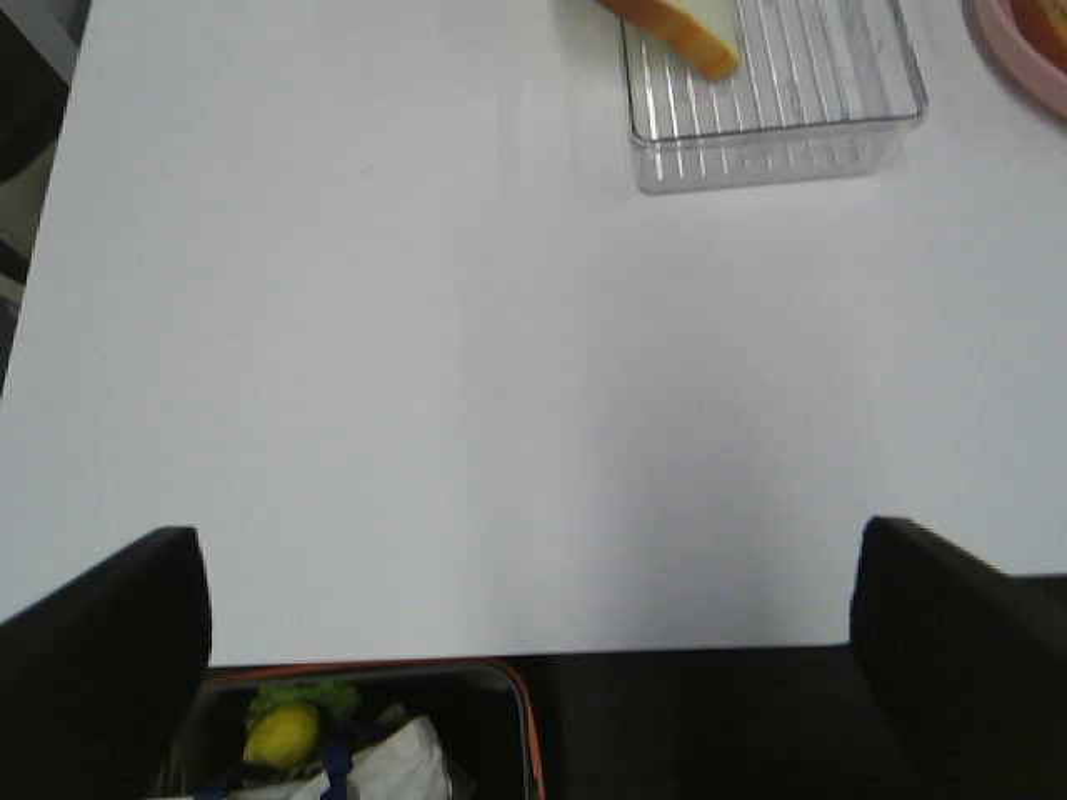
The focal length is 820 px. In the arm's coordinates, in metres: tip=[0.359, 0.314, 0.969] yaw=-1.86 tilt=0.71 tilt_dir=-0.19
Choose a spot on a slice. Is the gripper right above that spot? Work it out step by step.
Slice: pixel (697, 29)
Going straight down, the gripper lands at: (565, 630)
Gap right in the image ~ 0.067 m
Gap up in the image ~ 0.279 m
Image right, in the arm's axes = (cos(yaw), sin(yaw)) = (cos(-1.86), sin(-1.86)) = (-0.285, -0.958)
Image up, in the arm's axes = (-sin(yaw), cos(yaw)) = (0.958, -0.285)
Move = gap right * image right + gap up * image up = 0.067 * (-0.285, -0.958) + 0.279 * (0.958, -0.285) = (0.248, -0.144) m
New position = tip + move = (0.359, 0.314) + (0.248, -0.144) = (0.607, 0.170) m
Distance to move = sqrt(0.248**2 + (-0.144)**2) = 0.287 m
Lined up (within 0.02 m)? 0.287 >= 0.02, so no
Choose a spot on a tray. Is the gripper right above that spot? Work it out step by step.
Tray: pixel (827, 90)
Going straight down, the gripper lands at: (565, 630)
Gap right in the image ~ 0.138 m
Gap up in the image ~ 0.269 m
Image right, in the arm's axes = (cos(yaw), sin(yaw)) = (cos(-1.86), sin(-1.86)) = (-0.285, -0.958)
Image up, in the arm's axes = (-sin(yaw), cos(yaw)) = (0.958, -0.285)
Move = gap right * image right + gap up * image up = 0.138 * (-0.285, -0.958) + 0.269 * (0.958, -0.285) = (0.218, -0.209) m
New position = tip + move = (0.359, 0.314) + (0.218, -0.209) = (0.577, 0.105) m
Distance to move = sqrt(0.218**2 + (-0.209)**2) = 0.302 m
Lined up (within 0.02 m)? 0.302 >= 0.02, so no
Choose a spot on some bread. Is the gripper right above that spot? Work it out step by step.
Bread: pixel (1042, 34)
Going straight down, the gripper lands at: (565, 630)
Gap right in the image ~ 0.240 m
Gap up in the image ~ 0.283 m
Image right, in the arm's axes = (cos(yaw), sin(yaw)) = (cos(-1.86), sin(-1.86)) = (-0.285, -0.958)
Image up, in the arm's axes = (-sin(yaw), cos(yaw)) = (0.958, -0.285)
Move = gap right * image right + gap up * image up = 0.240 * (-0.285, -0.958) + 0.283 * (0.958, -0.285) = (0.203, -0.311) m
New position = tip + move = (0.359, 0.314) + (0.203, -0.311) = (0.562, 0.003) m
Distance to move = sqrt(0.203**2 + (-0.311)**2) = 0.371 m
Lined up (within 0.02 m)? 0.371 >= 0.02, so no
